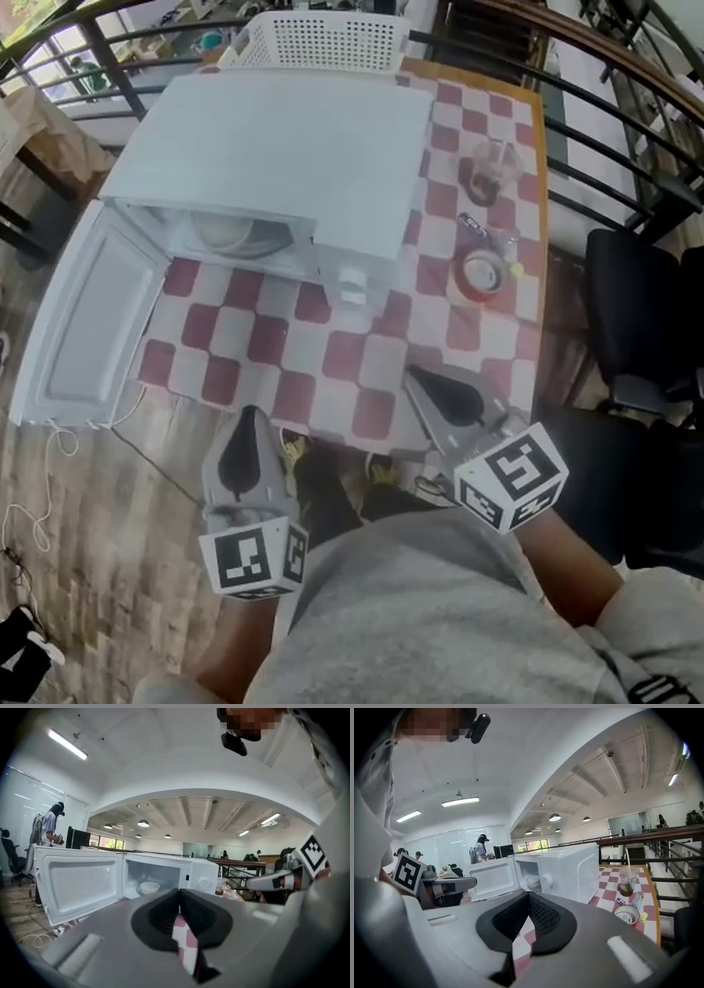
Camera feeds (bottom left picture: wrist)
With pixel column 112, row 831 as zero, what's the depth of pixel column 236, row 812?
-4 ft
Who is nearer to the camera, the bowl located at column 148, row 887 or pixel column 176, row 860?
pixel column 176, row 860
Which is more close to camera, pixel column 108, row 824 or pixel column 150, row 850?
pixel column 108, row 824
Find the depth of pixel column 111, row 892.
1 ft
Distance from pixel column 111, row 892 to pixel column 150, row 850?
19 ft
